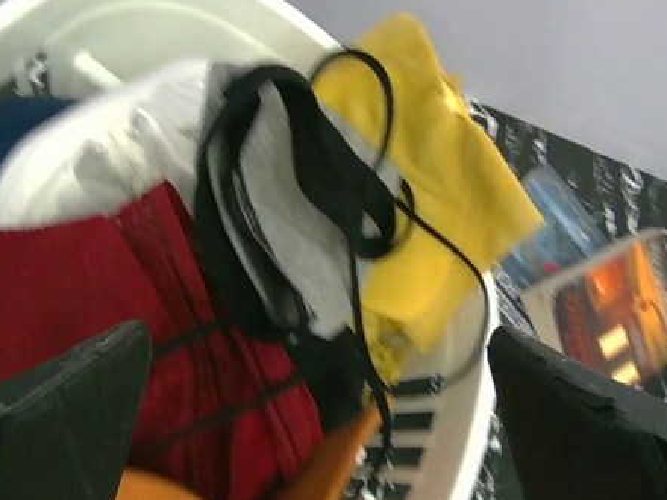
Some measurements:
Depth reading at the bra at (238, 229)? Answer: 8.9 inches.
Which of these is closer to the viewer: point (244, 199) or point (346, 123)? Answer: Point (244, 199).
Camera-wise, point (628, 215) or point (82, 14), which is closer? Answer: Point (82, 14).
Depth estimate for point (343, 305), please. Answer: 10.8 inches.
